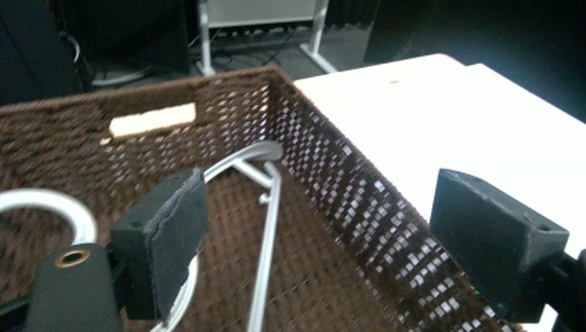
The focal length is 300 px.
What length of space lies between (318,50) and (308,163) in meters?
2.123

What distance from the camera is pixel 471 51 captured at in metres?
1.369

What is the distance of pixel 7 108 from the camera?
0.230m

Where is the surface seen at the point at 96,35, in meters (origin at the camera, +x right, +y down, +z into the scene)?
(-0.931, -0.619, 1.405)

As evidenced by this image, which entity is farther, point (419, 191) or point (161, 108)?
point (419, 191)

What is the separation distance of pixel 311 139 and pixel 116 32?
149.2 cm

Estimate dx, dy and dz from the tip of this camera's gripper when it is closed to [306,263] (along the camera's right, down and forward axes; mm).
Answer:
(4, 92, 193)

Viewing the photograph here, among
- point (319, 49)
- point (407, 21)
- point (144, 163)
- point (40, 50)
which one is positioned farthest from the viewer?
point (319, 49)

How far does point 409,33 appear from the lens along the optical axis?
1.671 meters

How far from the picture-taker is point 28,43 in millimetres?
997

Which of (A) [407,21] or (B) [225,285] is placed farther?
(A) [407,21]

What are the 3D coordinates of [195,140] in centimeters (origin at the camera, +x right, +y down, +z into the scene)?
(-11.1, -3.0, 34.3)

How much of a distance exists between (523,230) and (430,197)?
364mm

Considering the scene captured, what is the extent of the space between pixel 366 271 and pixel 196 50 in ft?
6.450

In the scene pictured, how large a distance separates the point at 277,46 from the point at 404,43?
2.974 ft

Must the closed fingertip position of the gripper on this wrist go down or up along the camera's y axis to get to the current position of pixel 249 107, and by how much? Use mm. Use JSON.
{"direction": "up", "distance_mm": 77}

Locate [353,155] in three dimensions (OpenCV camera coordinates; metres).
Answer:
(0.052, -0.009, 0.262)

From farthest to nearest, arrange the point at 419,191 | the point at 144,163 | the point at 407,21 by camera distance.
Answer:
the point at 407,21 → the point at 419,191 → the point at 144,163

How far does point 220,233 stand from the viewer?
0.315m

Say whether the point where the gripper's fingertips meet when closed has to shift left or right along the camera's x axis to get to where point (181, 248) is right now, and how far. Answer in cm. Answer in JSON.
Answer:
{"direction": "left", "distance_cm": 3.9}

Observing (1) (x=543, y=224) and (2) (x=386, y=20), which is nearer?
(1) (x=543, y=224)

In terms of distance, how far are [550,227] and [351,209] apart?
0.739ft

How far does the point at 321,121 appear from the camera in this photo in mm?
285

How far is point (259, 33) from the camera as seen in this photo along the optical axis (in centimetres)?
228.4

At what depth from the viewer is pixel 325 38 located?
2435mm

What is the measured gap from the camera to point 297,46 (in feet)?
7.328

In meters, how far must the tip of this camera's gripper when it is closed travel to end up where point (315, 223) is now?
0.235
